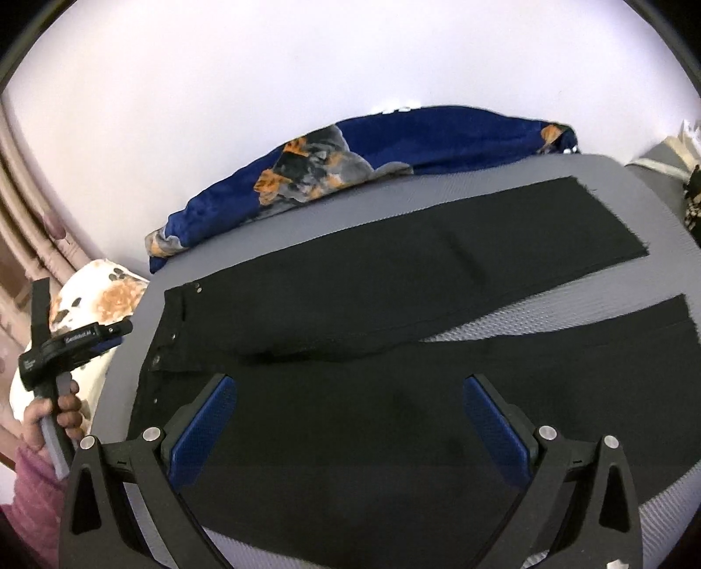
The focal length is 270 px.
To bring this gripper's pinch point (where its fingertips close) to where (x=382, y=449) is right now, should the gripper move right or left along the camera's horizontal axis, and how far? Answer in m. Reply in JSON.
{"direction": "right", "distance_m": 0.025}

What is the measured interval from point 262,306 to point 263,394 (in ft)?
0.404

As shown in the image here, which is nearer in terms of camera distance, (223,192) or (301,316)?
(301,316)

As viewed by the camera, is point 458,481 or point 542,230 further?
point 542,230

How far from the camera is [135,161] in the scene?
18.48 inches

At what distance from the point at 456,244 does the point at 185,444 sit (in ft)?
1.032

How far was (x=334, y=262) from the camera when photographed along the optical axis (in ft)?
1.147

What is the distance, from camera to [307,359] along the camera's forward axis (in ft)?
0.869

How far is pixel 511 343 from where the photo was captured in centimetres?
20.3

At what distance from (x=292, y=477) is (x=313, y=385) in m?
0.091

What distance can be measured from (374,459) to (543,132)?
1.844ft

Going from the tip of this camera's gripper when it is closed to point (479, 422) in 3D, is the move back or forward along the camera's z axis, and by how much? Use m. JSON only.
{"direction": "back", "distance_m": 0.040}

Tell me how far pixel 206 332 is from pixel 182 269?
27.8cm

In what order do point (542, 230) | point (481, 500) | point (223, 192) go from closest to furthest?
1. point (481, 500)
2. point (542, 230)
3. point (223, 192)

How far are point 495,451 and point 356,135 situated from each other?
1.504 ft

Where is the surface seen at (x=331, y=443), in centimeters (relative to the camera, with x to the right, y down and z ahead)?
(-1.5, 12.4, 20.5)

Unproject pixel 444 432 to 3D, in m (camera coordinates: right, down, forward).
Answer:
(0.074, 0.105, 0.181)

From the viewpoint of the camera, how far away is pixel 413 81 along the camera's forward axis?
0.363 m

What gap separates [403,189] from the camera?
1.346ft

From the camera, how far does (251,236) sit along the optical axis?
1.603 ft

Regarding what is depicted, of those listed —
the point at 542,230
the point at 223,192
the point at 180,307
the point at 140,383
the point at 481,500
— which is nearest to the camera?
the point at 481,500

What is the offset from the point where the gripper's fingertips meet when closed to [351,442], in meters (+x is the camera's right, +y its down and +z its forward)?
(0.001, 0.084, 0.071)

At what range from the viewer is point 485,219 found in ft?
1.009

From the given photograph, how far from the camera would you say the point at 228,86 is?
14.66 inches

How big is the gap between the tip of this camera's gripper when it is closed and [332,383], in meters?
0.121

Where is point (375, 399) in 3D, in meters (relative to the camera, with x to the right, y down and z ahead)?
(0.022, 0.088, 0.218)

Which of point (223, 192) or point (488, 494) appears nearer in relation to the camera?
point (488, 494)
